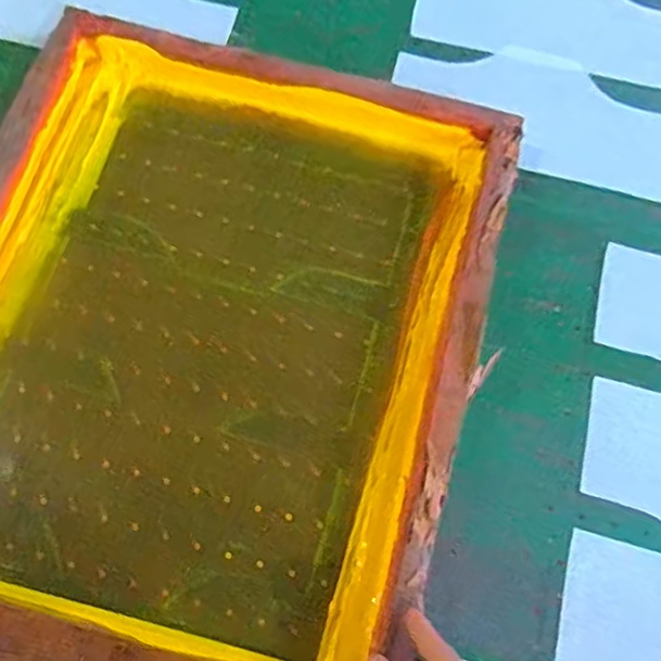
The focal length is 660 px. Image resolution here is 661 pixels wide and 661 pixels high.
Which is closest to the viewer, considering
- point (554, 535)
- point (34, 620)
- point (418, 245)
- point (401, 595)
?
point (34, 620)

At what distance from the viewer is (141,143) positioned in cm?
75.4

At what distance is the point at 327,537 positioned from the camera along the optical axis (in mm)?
581

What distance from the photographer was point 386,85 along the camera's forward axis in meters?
0.803

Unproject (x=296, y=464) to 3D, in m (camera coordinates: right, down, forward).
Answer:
(-0.033, 0.126, 0.612)

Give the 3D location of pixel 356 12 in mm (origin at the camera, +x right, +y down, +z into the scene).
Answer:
(23, -379, 891)

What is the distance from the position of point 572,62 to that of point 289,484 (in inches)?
24.77

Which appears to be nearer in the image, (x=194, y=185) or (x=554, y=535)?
(x=554, y=535)

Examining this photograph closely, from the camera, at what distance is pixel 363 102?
31.52 inches

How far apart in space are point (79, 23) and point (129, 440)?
1.562 ft

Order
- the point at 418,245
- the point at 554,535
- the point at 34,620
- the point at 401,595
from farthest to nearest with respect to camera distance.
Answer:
the point at 418,245 → the point at 554,535 → the point at 401,595 → the point at 34,620

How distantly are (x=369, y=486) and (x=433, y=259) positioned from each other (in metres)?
0.255

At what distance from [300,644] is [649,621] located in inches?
12.06

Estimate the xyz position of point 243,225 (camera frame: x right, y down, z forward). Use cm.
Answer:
(-9.7, -10.9, 73.0)

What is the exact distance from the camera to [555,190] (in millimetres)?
814

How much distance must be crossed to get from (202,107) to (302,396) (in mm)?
360

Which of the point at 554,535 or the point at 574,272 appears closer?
the point at 554,535

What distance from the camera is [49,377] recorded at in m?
0.610

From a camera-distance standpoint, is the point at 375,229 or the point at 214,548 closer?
the point at 214,548

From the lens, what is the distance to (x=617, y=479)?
656 mm

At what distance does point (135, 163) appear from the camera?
74.3 cm

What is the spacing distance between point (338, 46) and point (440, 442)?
1.712 ft

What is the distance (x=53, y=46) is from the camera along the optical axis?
740mm
